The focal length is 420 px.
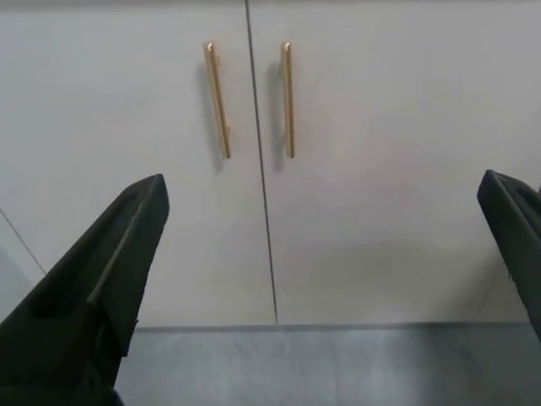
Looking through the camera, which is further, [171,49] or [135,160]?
[135,160]

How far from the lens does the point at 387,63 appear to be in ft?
1.543

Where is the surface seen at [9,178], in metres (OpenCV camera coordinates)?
(-0.356, -0.033, 0.596)

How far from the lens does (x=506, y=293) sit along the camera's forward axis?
757 mm

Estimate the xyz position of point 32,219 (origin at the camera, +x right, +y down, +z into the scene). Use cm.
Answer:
(-35.4, 2.5, 65.0)

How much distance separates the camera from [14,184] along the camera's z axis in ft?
1.984

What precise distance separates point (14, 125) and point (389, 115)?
46.2cm

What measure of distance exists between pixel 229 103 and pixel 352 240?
303 millimetres

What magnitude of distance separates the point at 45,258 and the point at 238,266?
1.032 feet

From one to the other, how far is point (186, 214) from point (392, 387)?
1.816ft

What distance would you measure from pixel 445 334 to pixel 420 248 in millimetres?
338

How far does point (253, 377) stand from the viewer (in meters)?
0.882

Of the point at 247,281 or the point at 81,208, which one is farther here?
the point at 247,281

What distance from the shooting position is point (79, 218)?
647 millimetres

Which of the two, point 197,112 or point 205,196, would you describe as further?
point 205,196

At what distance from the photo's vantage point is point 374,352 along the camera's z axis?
89.7 cm

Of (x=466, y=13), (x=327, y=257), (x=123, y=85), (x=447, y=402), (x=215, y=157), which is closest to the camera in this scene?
(x=466, y=13)

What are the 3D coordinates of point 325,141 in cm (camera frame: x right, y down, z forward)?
(7.0, -8.0, 54.5)

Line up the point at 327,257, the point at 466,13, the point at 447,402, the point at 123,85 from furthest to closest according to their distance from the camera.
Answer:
the point at 447,402, the point at 327,257, the point at 123,85, the point at 466,13

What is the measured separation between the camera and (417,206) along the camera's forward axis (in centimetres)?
62.2

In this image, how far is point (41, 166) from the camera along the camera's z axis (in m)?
0.582

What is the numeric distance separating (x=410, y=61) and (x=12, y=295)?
0.706 m

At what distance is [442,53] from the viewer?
460 millimetres
